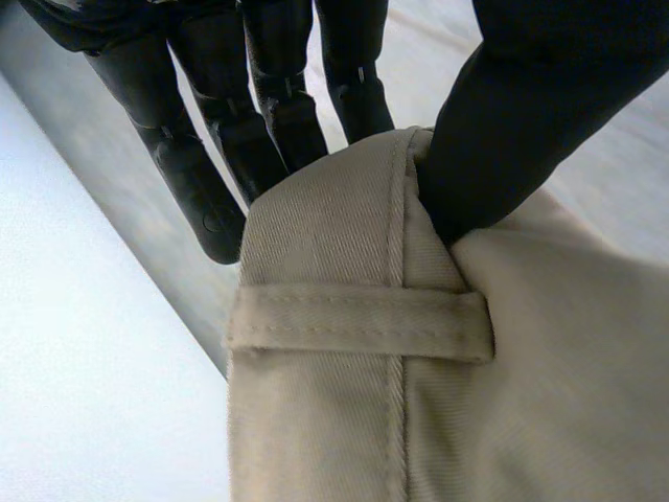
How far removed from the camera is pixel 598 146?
47.6 cm

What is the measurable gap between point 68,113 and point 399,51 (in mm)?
596

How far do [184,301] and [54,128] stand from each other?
1.403 ft

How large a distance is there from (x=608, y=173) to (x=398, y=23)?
1.229ft

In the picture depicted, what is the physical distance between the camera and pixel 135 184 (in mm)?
685

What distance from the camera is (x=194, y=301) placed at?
0.62m

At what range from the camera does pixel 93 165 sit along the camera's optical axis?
0.71 meters

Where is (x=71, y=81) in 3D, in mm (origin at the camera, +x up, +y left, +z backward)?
(319, 485, -748)

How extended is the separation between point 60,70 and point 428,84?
677mm

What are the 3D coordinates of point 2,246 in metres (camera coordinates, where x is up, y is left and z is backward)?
(0.010, 0.413, -0.505)

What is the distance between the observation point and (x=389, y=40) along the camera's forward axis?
2.041 feet

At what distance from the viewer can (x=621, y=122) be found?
18.67 inches

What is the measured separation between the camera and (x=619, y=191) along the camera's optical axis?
17.93 inches

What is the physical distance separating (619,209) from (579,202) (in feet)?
0.13

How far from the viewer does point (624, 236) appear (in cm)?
44.1

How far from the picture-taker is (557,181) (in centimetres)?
48.1

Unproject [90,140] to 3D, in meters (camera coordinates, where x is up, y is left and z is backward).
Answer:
(0.201, 0.432, -0.718)
